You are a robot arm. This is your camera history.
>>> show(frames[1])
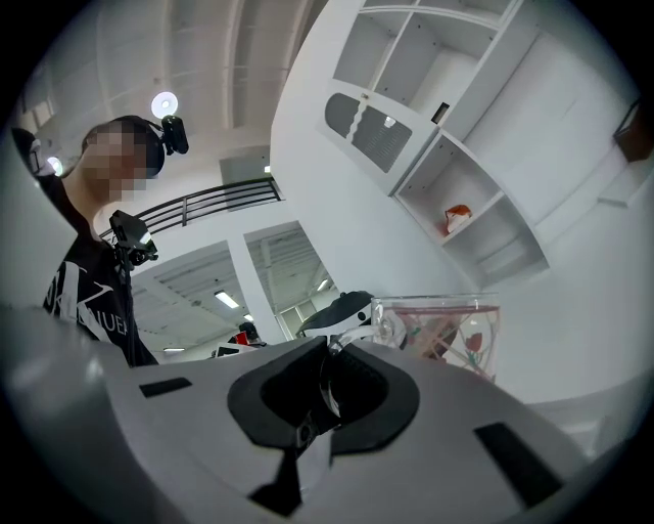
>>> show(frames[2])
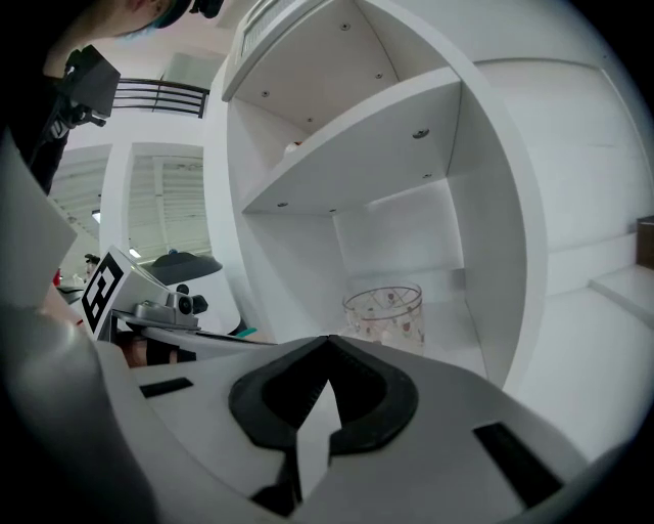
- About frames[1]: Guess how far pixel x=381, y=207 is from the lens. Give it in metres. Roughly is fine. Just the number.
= 0.9
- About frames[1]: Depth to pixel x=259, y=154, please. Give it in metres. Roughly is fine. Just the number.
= 3.2
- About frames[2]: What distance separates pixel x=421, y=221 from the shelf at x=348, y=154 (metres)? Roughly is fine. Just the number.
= 0.2
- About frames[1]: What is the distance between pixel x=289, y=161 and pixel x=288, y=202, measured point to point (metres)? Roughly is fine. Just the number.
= 0.6
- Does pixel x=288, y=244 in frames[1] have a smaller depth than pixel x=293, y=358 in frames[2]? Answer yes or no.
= No
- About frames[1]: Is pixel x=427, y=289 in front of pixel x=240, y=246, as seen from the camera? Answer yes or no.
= Yes
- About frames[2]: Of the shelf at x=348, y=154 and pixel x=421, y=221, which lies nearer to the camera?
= shelf at x=348, y=154
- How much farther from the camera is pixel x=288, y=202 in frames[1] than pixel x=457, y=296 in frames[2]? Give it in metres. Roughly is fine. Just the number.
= 2.0
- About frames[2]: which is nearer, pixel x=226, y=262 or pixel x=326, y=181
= pixel x=326, y=181
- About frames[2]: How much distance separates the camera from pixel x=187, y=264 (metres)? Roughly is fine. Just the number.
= 0.5
